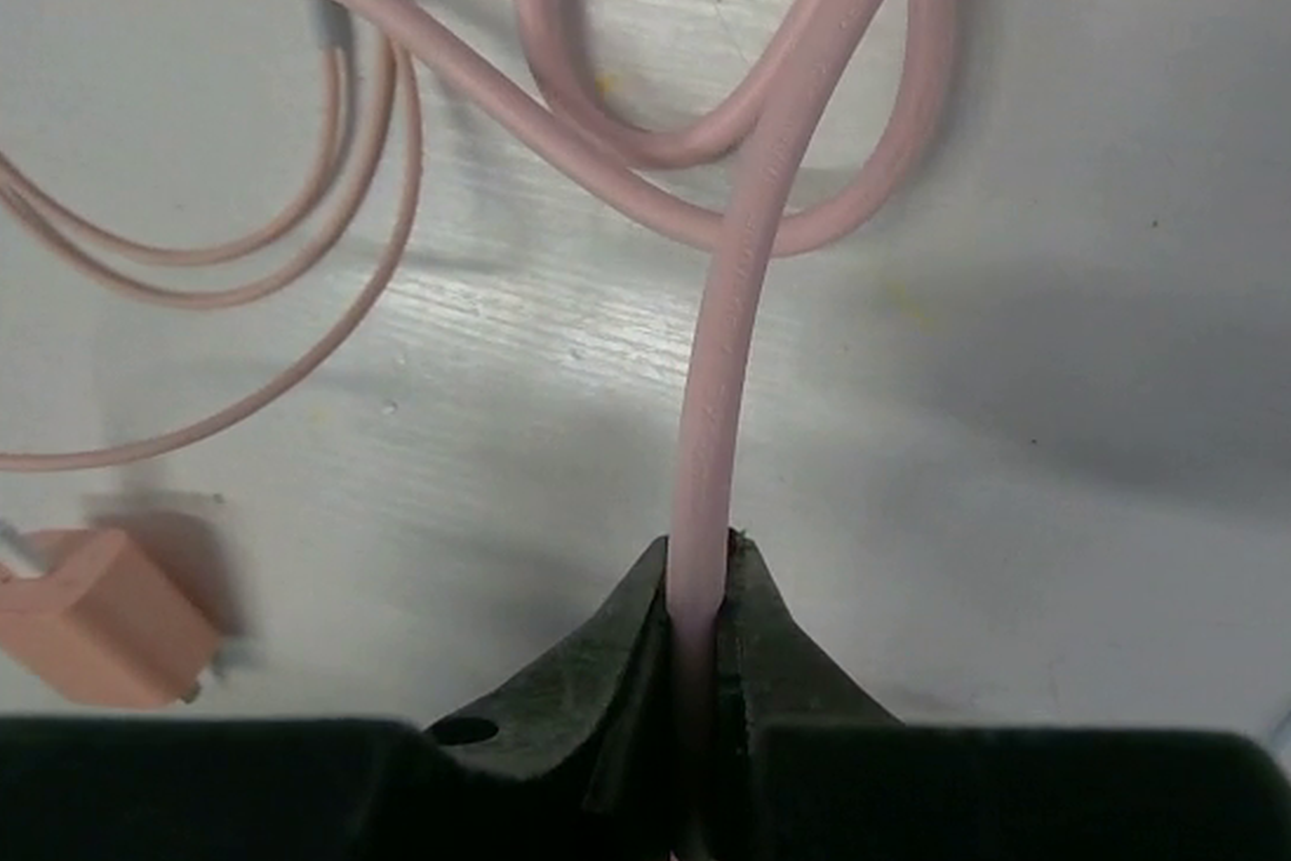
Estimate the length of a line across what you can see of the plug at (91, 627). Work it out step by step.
Real span: about 4.2 cm
Opposite edges: (41, 678), (154, 565)
Span in the image = sqrt((154 - 41)^2 + (678 - 565)^2) = 160 px
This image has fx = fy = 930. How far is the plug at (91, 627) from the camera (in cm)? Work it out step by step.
Distance = focal length * real span / span in the image = 930 * 4.2 / 160 = 24.4 cm
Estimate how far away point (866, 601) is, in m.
0.21
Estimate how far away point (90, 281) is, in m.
0.22
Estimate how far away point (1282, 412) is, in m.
0.17
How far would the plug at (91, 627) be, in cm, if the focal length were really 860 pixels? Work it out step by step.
Distance = focal length * real span / span in the image = 860 * 4.2 / 160 = 22.6 cm
